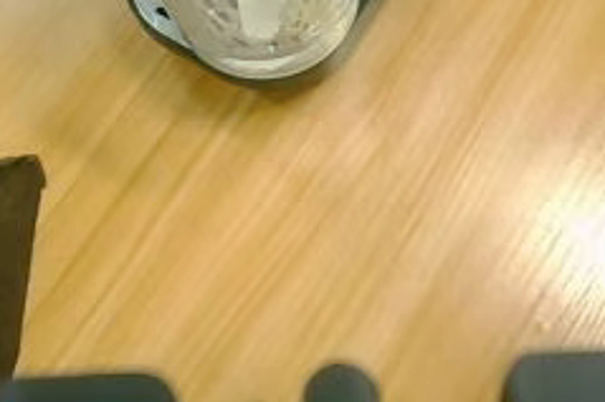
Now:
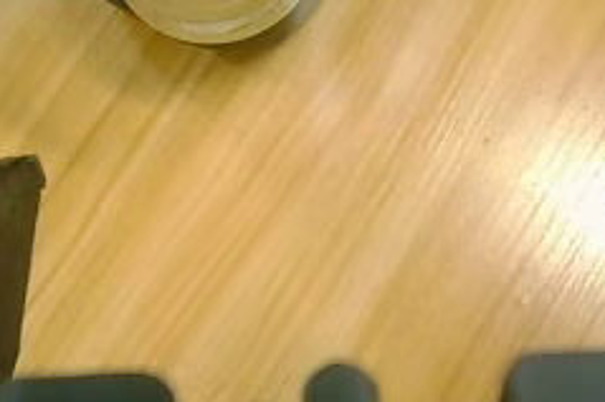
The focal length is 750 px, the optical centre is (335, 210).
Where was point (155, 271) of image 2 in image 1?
[200, 294]
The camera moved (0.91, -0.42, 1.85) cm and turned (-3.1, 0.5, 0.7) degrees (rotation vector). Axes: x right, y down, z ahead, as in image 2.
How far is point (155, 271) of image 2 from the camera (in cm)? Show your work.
Same point in image 1: (200, 294)
Lens distortion: small
With the camera's turn undone = (200, 294) rotated by (3.1, -0.5, -0.7) degrees = (195, 255)
Shift in x = 195 - 155 = 40 px
Pixels from centre = 195 - 335 = -140 px
Depth = (focal length * move right - pixels from centre * move ahead) / shift = (750 * 0.91 - (-140) * 1.85) / 40 = (682.5 - (-259)) / 40 = 941.5 / 40 = 23.5 cm
